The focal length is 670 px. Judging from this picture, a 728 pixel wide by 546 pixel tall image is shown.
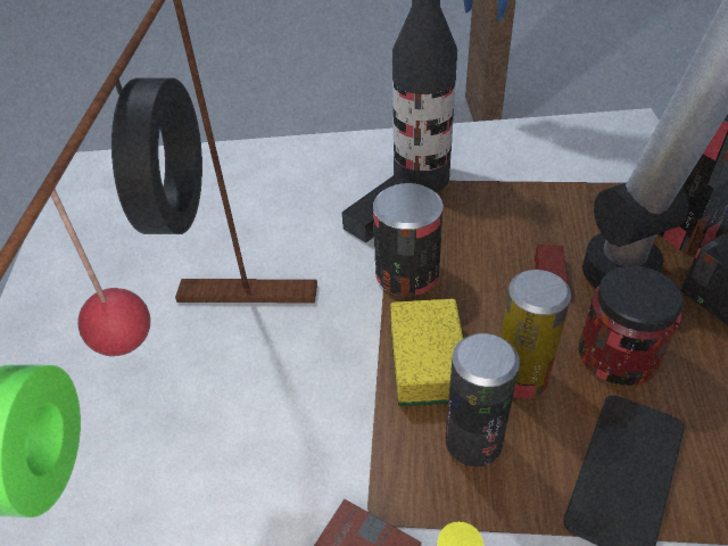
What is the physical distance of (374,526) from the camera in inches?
21.47

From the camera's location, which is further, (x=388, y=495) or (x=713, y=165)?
(x=713, y=165)

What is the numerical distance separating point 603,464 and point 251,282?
0.42 metres

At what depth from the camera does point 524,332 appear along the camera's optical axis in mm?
587

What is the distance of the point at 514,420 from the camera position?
25.29 inches

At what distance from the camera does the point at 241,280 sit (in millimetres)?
776

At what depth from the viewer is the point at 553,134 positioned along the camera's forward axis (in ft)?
3.20

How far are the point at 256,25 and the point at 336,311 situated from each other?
2193mm

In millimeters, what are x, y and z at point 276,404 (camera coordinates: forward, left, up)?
(668, 87, -131)

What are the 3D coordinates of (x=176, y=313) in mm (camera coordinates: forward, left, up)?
(760, 213, -46)

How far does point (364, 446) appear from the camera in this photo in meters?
0.63

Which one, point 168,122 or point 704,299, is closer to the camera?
point 168,122

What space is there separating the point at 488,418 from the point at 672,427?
0.20 metres

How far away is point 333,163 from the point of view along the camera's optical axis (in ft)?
3.11

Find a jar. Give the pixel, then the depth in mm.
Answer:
(630, 324), 604 mm

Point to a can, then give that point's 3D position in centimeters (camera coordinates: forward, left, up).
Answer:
(480, 398), at (52.9, -9.2, -9.9)

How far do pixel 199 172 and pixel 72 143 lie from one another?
15.4cm

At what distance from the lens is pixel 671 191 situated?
646 mm

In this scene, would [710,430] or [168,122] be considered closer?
[168,122]
